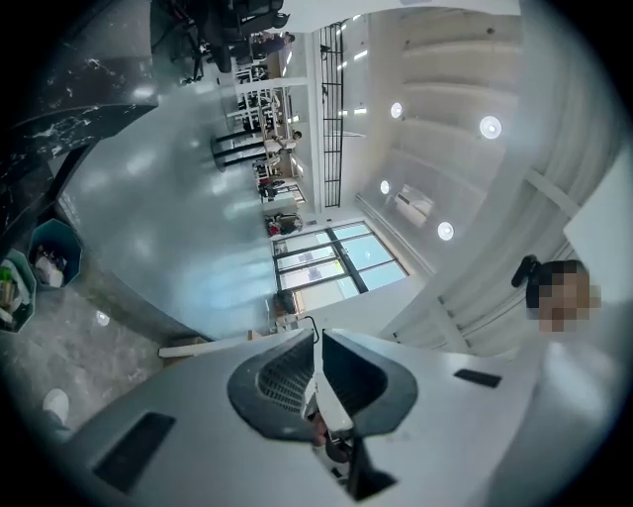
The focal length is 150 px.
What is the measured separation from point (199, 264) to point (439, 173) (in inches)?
255.97

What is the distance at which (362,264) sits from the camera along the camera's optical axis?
17.585 feet

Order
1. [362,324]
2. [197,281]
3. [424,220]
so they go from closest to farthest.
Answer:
1. [197,281]
2. [362,324]
3. [424,220]

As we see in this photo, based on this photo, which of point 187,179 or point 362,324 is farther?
point 362,324

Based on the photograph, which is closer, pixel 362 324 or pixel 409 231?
pixel 362 324

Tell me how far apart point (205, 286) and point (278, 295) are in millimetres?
3026

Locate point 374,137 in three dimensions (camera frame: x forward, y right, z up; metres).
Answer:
(5.391, 2.483, 5.327)

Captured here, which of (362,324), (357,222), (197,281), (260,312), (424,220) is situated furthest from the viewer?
(357,222)

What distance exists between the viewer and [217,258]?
1.49 meters

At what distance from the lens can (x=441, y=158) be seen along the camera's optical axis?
366.5 cm

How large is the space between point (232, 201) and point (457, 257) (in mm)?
3515

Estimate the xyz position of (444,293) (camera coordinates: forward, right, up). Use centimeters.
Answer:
(177.8, 184.3, -53.8)

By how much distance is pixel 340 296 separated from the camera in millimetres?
4631

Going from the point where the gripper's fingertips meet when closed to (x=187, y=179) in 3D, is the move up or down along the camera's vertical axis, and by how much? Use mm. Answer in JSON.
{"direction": "up", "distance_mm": 774}

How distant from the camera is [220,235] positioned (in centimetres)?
168.1

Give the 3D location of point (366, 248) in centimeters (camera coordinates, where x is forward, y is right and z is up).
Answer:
(593.0, 195.4, 35.6)

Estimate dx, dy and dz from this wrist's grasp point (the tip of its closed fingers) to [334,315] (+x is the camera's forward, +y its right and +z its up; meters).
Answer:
(3.731, 0.429, -1.515)

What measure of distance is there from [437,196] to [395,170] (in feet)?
7.68

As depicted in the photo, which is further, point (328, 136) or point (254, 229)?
point (328, 136)

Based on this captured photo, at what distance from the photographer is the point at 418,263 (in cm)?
472.4

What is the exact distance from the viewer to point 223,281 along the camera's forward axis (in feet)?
4.94

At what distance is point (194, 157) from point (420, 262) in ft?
20.05

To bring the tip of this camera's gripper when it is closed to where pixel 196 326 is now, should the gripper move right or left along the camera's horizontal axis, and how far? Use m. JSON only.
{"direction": "left", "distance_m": 0.889}

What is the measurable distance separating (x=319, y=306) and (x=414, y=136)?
7.20 metres

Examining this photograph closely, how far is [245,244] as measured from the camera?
2.80 meters

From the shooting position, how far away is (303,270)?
17.466 feet

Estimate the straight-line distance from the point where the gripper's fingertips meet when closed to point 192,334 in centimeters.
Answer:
122.1
